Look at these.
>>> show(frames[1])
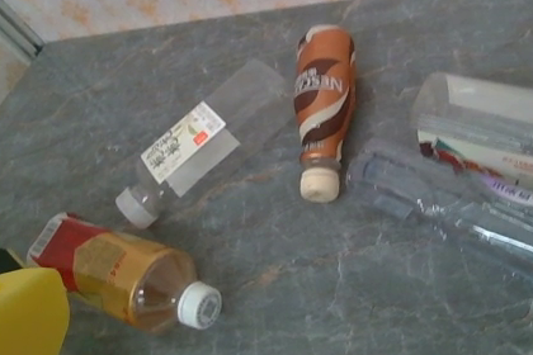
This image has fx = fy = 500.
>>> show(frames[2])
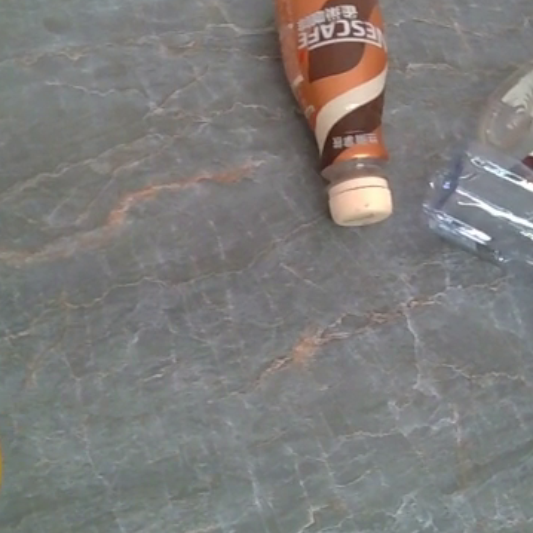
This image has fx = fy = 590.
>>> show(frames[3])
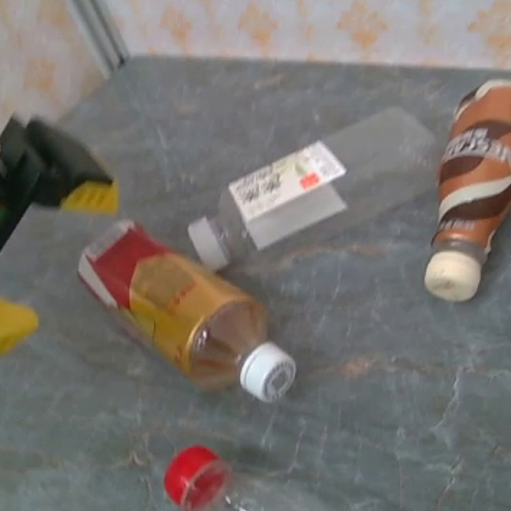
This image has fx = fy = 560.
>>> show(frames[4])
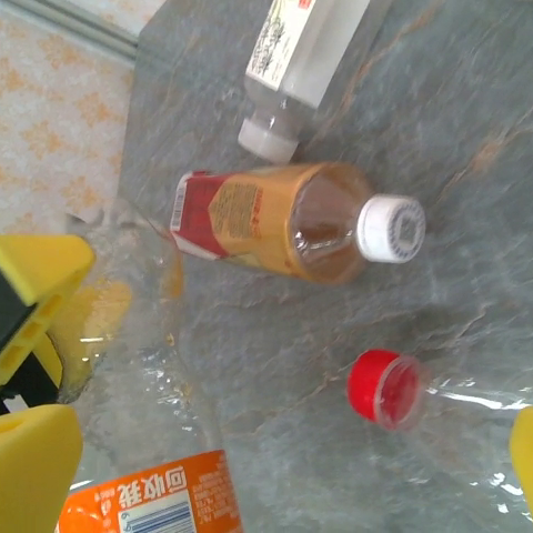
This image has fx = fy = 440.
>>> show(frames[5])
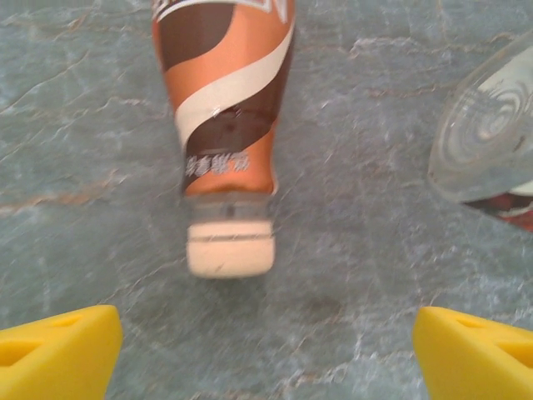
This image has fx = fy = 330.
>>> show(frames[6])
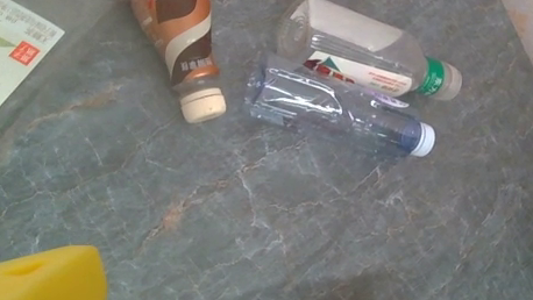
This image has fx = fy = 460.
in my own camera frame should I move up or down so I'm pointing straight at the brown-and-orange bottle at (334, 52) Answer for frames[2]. Up
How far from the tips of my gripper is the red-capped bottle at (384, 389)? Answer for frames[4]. 9 centimeters
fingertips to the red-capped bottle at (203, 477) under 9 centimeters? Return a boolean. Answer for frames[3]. False
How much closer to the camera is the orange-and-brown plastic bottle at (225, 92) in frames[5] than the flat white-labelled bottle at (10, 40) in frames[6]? 16 centimeters
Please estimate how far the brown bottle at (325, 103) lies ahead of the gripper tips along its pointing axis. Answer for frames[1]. 32 centimeters
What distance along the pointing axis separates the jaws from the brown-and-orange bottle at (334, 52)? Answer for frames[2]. 25 centimeters
